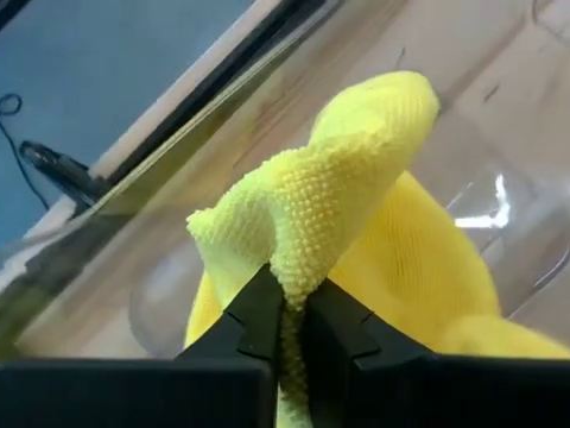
From the camera's viewpoint, the farther of the spot at pixel column 83, row 176 and the yellow towel @ column 290, row 276 is the spot at pixel column 83, row 176.
Checking the spot at pixel column 157, row 321 against the spot at pixel column 259, row 220, the farther from the camera turns out to be the spot at pixel column 157, row 321.
The camera is separated from the spot at pixel column 179, row 26 by 1.241 m.
